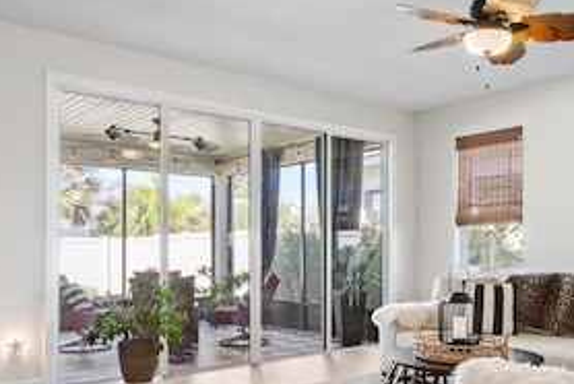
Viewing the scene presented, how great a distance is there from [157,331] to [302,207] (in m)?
2.16

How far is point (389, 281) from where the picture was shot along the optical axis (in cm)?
658

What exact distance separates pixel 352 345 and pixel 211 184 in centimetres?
223

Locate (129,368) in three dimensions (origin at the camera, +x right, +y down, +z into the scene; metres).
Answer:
(-1.10, 1.26, 4.33)

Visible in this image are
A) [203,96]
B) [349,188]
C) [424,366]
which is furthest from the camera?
[349,188]

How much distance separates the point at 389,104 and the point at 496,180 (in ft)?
4.69

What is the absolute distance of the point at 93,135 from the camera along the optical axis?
5.03 m

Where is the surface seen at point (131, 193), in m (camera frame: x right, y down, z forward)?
(-1.22, 0.04, 5.09)

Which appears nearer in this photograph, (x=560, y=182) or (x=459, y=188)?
(x=560, y=182)

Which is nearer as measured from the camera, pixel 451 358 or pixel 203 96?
pixel 451 358

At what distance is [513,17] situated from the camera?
3301mm

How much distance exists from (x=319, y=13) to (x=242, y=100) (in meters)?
1.62

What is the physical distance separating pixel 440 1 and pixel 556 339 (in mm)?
2438

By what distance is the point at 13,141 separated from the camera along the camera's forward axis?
179 inches

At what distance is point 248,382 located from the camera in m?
4.66

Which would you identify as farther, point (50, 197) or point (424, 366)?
point (50, 197)

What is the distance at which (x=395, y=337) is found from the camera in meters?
4.71

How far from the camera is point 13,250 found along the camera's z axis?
4.46m

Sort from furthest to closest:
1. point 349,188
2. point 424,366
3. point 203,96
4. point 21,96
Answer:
point 349,188 → point 203,96 → point 21,96 → point 424,366

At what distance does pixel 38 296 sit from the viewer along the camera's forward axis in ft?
14.8

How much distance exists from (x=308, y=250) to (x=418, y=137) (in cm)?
194

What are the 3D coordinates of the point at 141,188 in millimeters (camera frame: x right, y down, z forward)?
(-1151, 2, 5138)

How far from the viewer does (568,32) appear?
3311 mm
